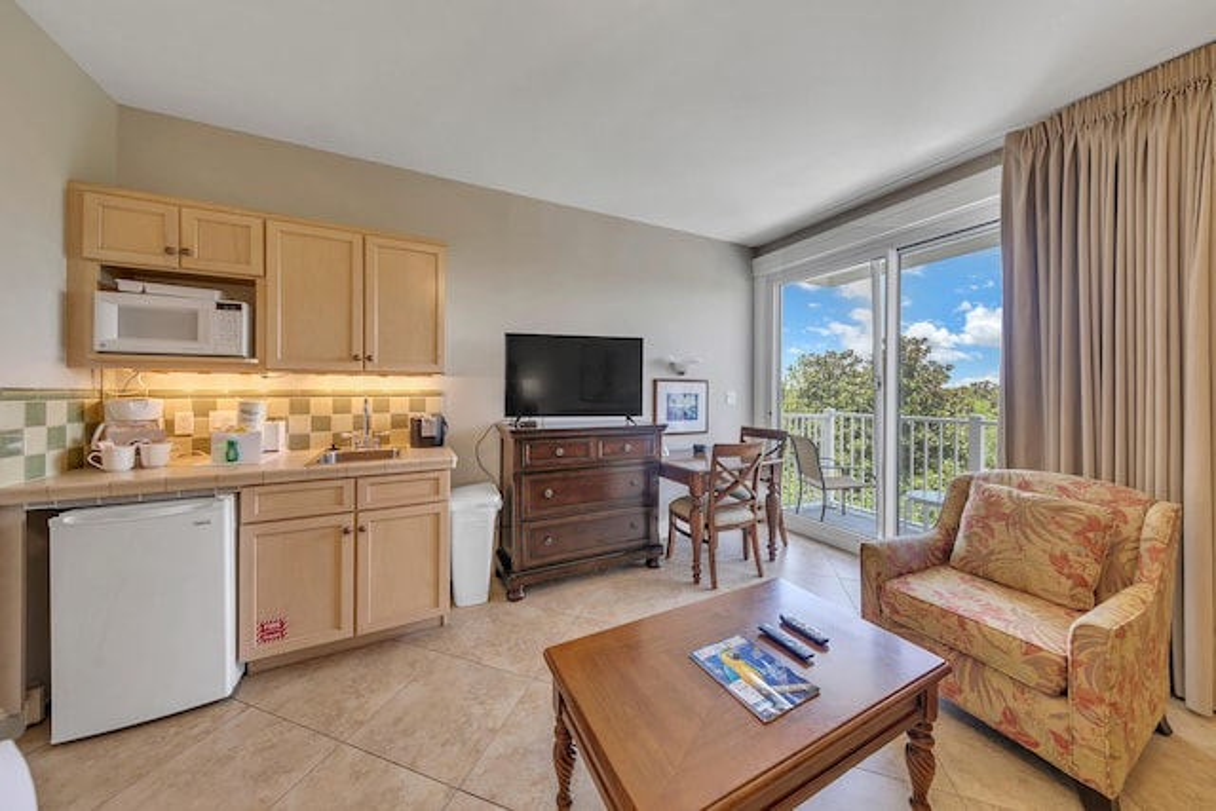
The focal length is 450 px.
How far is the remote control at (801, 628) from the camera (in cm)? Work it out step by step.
Edge pixels: (779, 616), (829, 643)
Actual size across the view ≈ 17.2 cm
Size in the image = √((829 − 779)² + (643 − 616)²) = 57 px
Distance = focal length × actual size ÷ size in the image = 450 × 17.2 ÷ 57 = 135.8 cm
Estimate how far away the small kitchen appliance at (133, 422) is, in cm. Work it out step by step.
Edge pixels: (91, 440), (166, 434)
Actual size across the view ≈ 32.1 cm
Size in the image = √((166 − 91)² + (440 − 434)²) = 75 px
Distance = focal length × actual size ÷ size in the image = 450 × 32.1 ÷ 75 = 192.6 cm
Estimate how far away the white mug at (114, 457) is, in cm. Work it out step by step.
Edge pixels: (87, 455), (136, 461)
Actual size across the view ≈ 19.1 cm
Size in the image = √((136 − 87)² + (461 − 455)²) = 49 px
Distance = focal length × actual size ÷ size in the image = 450 × 19.1 ÷ 49 = 175.4 cm
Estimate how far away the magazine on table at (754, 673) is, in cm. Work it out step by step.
Edge pixels: (690, 654), (819, 693)
Actual size across the view ≈ 34.9 cm
Size in the image = √((819 − 690)² + (693 − 654)²) = 135 px
Distance = focal length × actual size ÷ size in the image = 450 × 34.9 ÷ 135 = 116.3 cm
